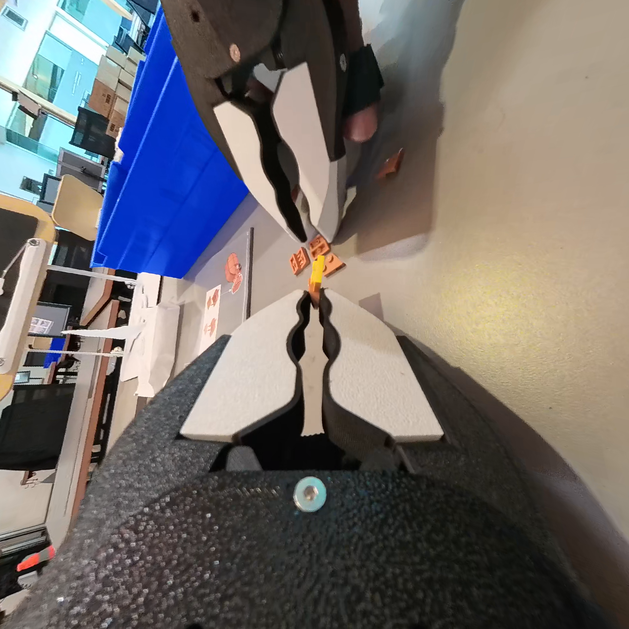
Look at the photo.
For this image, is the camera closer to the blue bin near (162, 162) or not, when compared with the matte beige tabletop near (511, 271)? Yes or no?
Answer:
No
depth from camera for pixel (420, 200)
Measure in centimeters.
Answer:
14.7 centimeters
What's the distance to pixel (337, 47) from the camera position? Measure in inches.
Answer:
4.3 inches
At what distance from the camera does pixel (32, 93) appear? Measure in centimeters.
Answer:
470.5 centimeters
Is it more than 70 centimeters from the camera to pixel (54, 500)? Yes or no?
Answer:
Yes
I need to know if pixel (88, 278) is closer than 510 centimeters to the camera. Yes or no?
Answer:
Yes
